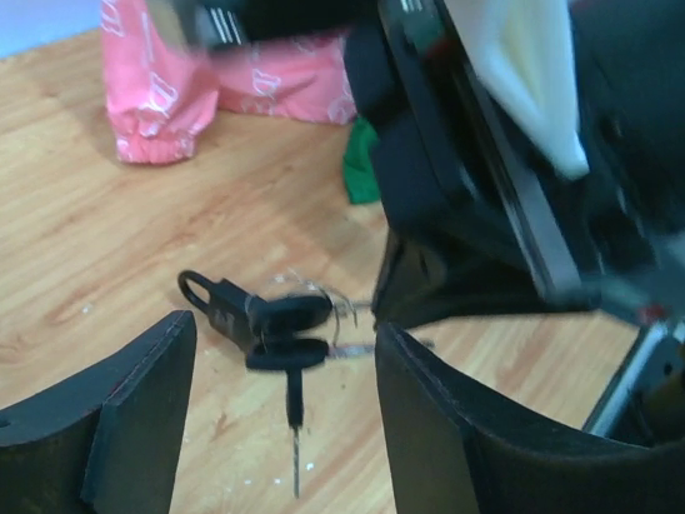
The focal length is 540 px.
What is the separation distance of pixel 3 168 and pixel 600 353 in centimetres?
59.5

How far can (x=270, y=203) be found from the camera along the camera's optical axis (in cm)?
54.5

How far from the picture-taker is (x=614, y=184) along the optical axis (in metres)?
0.086

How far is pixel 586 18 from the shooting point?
0.099 meters

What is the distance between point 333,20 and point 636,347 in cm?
55.7

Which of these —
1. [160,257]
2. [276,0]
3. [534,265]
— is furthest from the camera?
[160,257]

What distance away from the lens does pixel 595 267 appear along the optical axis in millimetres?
83

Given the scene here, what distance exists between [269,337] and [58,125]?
0.486 meters

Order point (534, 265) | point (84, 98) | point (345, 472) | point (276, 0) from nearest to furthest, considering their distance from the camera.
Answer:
1. point (276, 0)
2. point (534, 265)
3. point (345, 472)
4. point (84, 98)

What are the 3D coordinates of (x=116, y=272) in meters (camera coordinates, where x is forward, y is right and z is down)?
(0.451, -0.196, 0.013)

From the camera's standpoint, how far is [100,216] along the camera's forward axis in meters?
0.483

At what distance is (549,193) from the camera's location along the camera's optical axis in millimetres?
87

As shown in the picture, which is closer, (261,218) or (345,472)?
(345,472)

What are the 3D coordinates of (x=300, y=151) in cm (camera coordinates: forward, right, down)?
(60.3, -4.8, -11.7)

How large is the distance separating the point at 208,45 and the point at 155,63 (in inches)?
17.66

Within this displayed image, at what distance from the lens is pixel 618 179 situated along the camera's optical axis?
0.289 ft

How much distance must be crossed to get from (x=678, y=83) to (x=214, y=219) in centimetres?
45.9

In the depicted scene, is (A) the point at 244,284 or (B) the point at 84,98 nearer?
(A) the point at 244,284

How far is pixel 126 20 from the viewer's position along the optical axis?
454 mm

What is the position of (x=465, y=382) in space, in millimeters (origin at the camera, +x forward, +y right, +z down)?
(100, 22, 23)

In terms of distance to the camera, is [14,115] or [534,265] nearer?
[534,265]

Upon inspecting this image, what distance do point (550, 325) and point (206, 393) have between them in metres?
0.327

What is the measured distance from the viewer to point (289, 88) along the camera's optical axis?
61.3 centimetres
